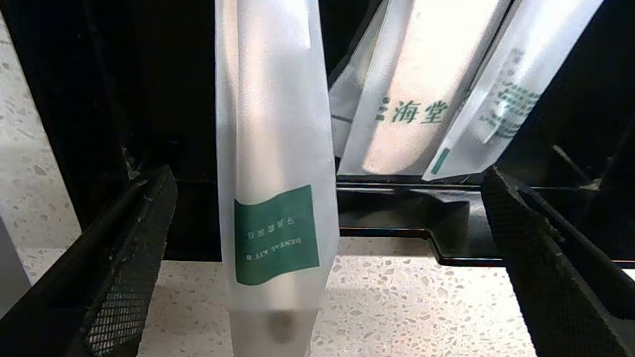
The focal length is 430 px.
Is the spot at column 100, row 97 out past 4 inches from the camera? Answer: Yes.
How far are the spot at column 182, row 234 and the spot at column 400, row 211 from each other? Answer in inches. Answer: 3.2
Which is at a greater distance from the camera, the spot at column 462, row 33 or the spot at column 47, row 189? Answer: spot at column 47, row 189
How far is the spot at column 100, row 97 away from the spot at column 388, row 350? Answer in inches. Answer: 8.1
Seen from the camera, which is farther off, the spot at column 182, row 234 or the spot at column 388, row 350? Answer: spot at column 388, row 350
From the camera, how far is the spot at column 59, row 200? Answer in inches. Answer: 7.4
